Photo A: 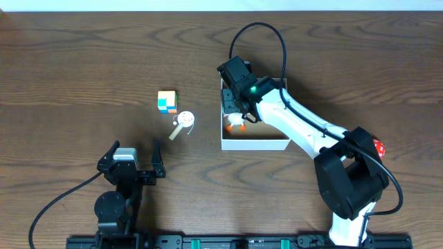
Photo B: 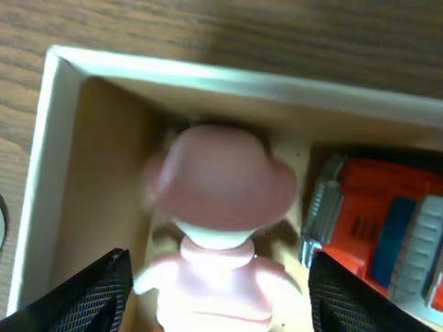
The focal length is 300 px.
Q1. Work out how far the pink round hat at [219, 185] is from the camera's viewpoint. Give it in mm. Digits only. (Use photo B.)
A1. 114

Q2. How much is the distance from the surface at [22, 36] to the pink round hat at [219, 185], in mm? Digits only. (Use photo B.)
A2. 154

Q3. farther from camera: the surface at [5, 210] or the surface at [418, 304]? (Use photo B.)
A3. surface at [5, 210]

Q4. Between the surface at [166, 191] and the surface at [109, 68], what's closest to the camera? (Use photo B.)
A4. surface at [109, 68]

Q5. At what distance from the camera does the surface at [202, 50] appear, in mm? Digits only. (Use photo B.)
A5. 165

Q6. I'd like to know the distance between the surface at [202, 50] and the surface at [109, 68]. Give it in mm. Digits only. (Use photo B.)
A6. 104

